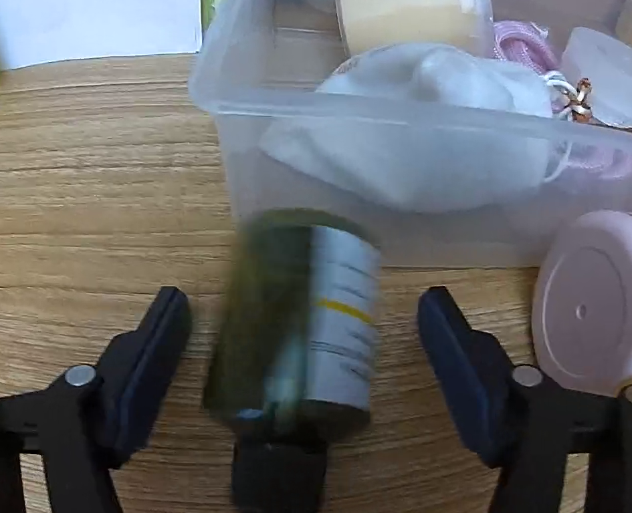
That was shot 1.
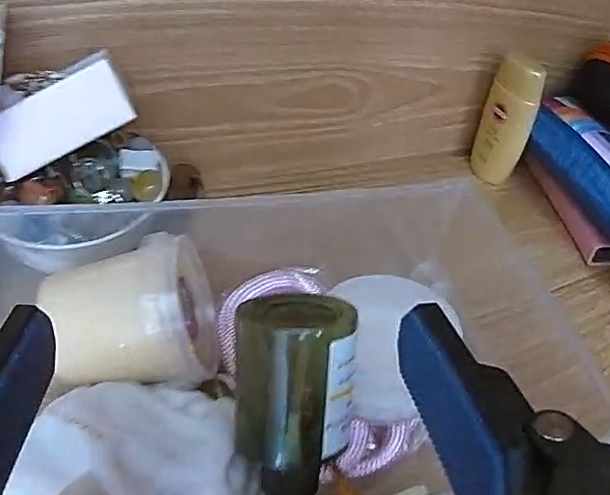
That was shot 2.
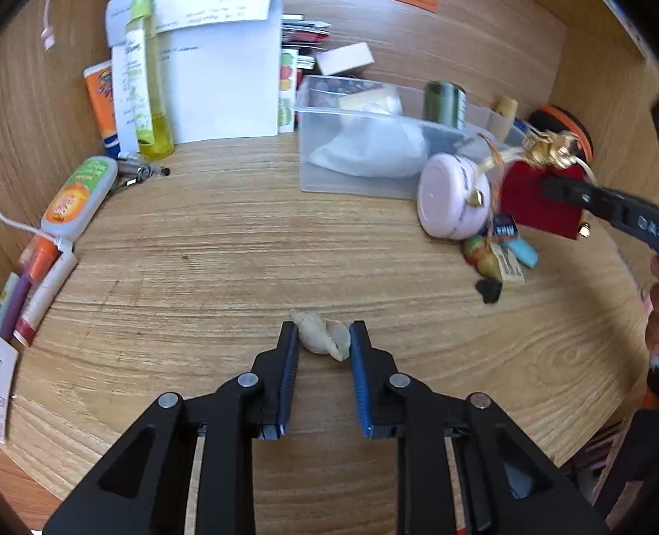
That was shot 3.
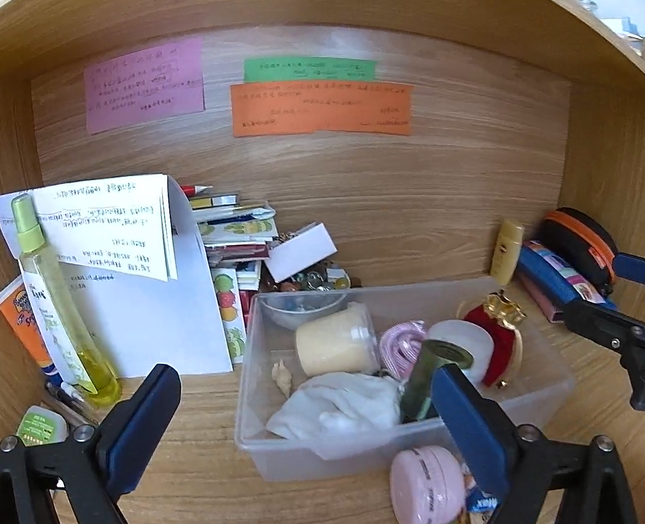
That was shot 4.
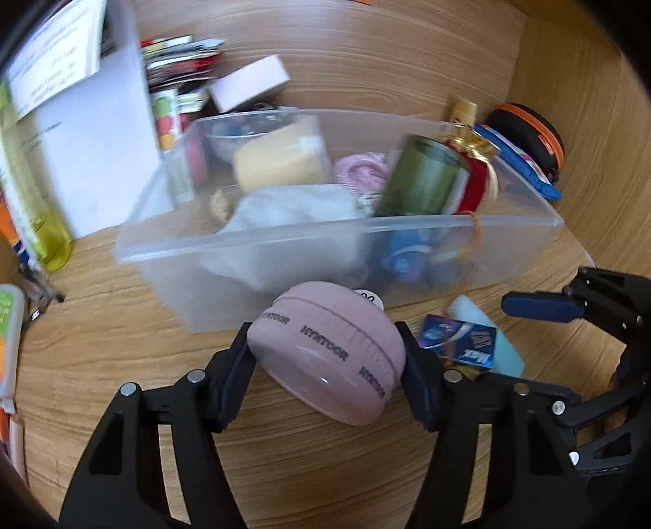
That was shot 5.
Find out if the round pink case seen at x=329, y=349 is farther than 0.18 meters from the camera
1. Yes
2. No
2
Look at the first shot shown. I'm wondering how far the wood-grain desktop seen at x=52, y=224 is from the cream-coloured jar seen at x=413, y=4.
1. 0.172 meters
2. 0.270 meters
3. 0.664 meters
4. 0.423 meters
1
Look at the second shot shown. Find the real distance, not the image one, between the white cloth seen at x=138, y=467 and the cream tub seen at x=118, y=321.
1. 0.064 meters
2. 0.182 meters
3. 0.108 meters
1
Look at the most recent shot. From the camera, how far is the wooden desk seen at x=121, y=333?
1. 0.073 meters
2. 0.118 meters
2
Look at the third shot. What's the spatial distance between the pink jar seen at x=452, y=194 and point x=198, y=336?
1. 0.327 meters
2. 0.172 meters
2
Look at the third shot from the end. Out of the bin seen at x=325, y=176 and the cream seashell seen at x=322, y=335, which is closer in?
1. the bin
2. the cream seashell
2
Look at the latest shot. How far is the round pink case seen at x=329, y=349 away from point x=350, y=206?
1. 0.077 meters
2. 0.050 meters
1
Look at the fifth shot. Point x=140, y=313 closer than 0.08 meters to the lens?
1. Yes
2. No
2
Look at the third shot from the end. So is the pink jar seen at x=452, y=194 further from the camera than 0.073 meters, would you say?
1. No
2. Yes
2
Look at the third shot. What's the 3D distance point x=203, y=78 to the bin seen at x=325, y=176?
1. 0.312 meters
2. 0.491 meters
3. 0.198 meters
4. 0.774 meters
3
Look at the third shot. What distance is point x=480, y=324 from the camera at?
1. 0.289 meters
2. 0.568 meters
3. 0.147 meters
3
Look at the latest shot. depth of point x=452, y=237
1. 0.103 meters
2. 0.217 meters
1
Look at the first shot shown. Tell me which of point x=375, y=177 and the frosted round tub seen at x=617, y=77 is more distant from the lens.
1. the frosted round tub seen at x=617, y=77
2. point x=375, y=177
1
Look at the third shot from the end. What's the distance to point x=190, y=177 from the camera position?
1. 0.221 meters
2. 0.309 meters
1
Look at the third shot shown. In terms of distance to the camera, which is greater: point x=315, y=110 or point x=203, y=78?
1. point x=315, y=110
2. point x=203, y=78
2
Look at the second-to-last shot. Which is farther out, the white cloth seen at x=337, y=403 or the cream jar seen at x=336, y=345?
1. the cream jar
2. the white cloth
1
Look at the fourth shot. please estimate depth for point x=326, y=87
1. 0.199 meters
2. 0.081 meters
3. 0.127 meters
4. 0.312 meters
4
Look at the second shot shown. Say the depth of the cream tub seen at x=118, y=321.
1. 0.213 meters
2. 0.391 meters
1
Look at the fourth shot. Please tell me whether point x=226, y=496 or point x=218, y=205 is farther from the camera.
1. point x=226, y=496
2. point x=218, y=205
2
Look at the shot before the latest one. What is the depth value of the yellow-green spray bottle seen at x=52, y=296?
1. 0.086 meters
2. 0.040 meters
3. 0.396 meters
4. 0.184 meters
4
